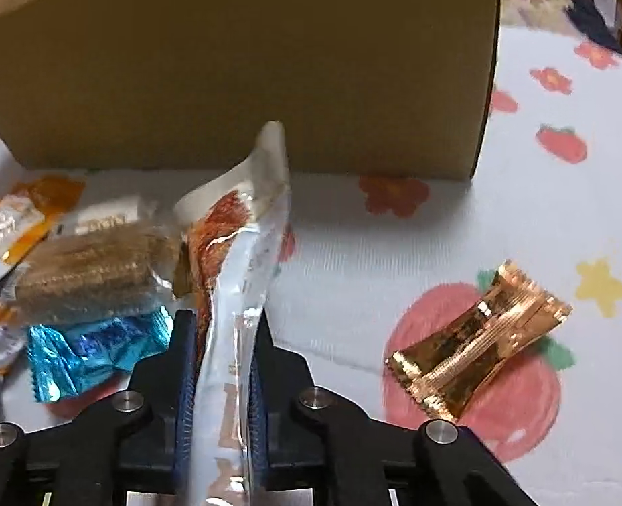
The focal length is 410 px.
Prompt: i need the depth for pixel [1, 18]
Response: About 13.5cm.

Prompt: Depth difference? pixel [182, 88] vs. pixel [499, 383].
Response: Pixel [182, 88] is 2.9cm farther back.

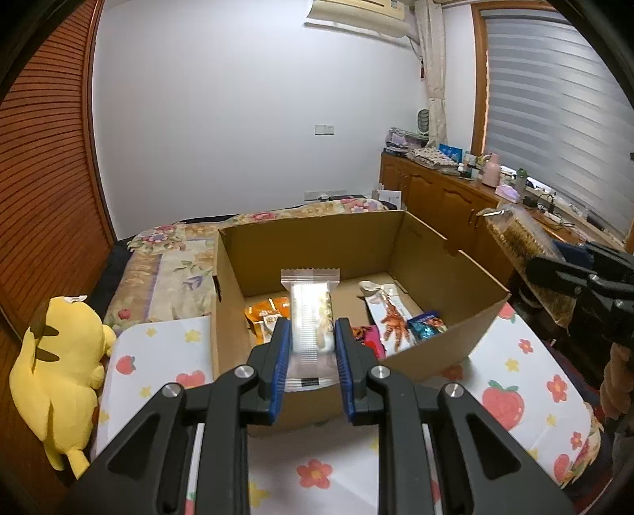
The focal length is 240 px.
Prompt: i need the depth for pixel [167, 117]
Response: About 135.5cm.

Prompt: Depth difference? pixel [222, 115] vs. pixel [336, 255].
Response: Pixel [222, 115] is 112.2cm farther back.

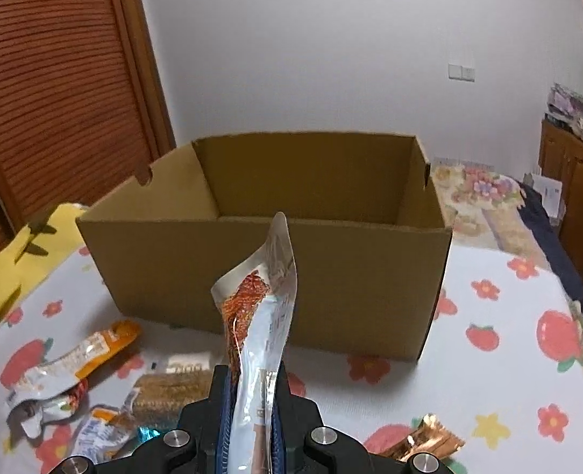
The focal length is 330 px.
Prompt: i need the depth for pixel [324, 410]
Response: About 21.7cm.

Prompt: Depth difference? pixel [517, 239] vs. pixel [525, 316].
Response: Pixel [517, 239] is 59.2cm farther back.

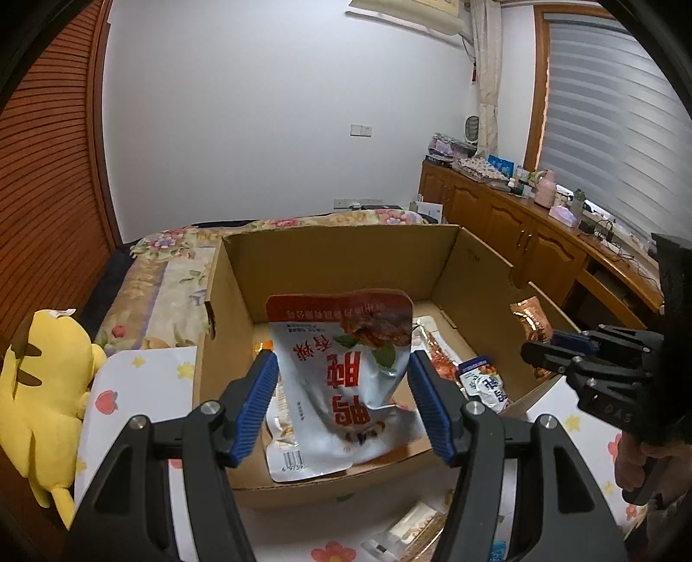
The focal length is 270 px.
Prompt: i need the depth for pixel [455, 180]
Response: About 171.3cm.

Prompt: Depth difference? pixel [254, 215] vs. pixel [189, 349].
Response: Pixel [254, 215] is 163.6cm farther back.

